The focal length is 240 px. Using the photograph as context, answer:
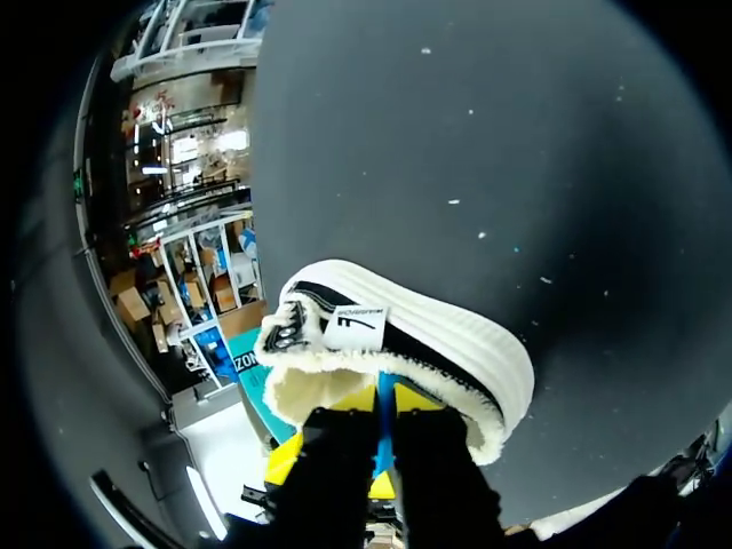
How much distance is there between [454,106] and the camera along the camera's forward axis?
0.304ft

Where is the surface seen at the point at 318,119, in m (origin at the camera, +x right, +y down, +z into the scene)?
(-0.061, -0.166, 0.180)

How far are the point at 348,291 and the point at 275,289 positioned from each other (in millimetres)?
365

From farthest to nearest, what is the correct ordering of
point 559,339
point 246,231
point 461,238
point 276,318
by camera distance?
point 246,231, point 276,318, point 461,238, point 559,339

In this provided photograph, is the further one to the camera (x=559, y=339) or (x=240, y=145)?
(x=240, y=145)

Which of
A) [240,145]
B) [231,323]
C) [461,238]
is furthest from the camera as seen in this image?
[240,145]

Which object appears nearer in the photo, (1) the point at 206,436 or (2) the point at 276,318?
(2) the point at 276,318

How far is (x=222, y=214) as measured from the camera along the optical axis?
81.80 inches

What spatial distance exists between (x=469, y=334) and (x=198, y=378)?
4.263 meters

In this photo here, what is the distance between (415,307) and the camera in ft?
0.480

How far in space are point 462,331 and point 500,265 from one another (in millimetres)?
39

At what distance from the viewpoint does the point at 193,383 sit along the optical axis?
2847 millimetres

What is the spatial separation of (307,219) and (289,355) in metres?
0.182

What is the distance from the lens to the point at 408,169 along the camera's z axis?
0.132m

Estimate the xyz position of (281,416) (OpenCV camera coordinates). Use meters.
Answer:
(-0.065, 0.081, 0.132)

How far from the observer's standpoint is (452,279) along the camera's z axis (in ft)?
0.447

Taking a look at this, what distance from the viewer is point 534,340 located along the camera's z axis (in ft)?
0.345

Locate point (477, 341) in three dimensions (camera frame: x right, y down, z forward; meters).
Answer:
(0.048, 0.024, 0.112)

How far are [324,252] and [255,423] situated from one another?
1.947 metres

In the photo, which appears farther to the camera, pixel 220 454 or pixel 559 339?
pixel 220 454

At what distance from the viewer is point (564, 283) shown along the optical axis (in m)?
0.086

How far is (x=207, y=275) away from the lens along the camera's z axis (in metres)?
2.207

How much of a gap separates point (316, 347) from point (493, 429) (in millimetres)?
99
